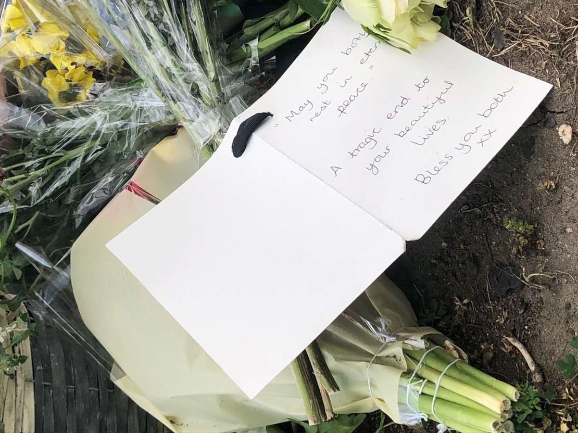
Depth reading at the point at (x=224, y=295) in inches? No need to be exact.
About 21 inches.
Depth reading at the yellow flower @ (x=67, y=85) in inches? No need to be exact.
About 25 inches.
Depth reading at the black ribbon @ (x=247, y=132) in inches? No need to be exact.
About 22 inches.
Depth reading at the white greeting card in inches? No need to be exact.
About 21 inches.
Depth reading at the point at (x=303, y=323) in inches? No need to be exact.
About 20 inches.
